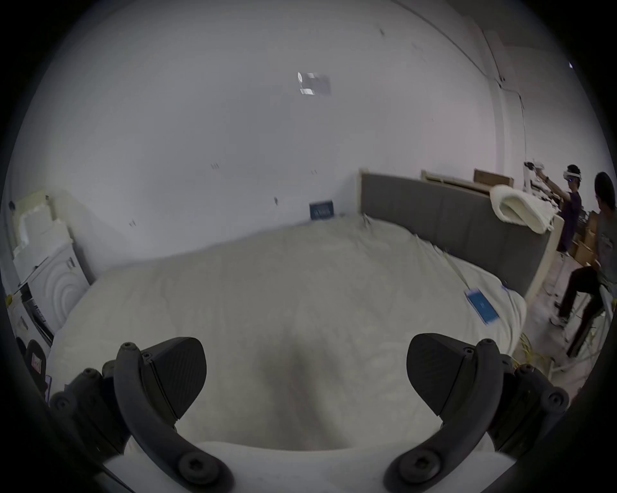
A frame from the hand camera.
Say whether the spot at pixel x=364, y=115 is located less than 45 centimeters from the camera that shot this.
nope

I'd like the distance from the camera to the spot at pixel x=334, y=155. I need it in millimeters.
around 1136 millimeters

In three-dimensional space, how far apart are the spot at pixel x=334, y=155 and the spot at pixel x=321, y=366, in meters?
around 1.194 meters

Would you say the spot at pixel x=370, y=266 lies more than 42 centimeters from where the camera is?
yep

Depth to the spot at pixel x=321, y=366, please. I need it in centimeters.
around 35.2 centimeters

